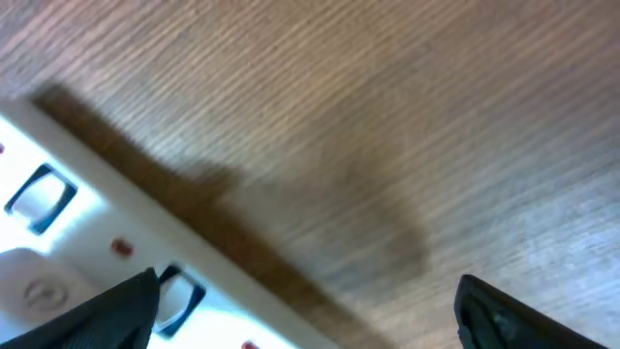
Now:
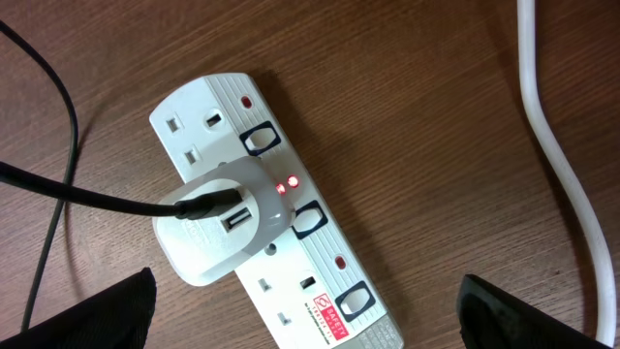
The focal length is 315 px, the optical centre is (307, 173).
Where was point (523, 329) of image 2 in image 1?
on the gripper
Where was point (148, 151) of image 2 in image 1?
hidden
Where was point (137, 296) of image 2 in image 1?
on the gripper
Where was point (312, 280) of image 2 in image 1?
out of view
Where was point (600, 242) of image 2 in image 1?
out of view
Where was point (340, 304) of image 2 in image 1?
out of view
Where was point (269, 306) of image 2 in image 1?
out of view
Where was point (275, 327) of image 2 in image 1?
out of view
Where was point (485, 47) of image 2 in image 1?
out of view
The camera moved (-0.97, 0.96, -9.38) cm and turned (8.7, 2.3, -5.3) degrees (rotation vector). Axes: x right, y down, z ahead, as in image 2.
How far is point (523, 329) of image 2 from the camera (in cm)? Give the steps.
In image 1: it moves with the camera, so can't triangulate
Depth ~ 6.7 cm
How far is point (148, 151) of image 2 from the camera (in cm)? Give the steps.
In image 1: hidden, so can't triangulate
Depth ~ 21.4 cm
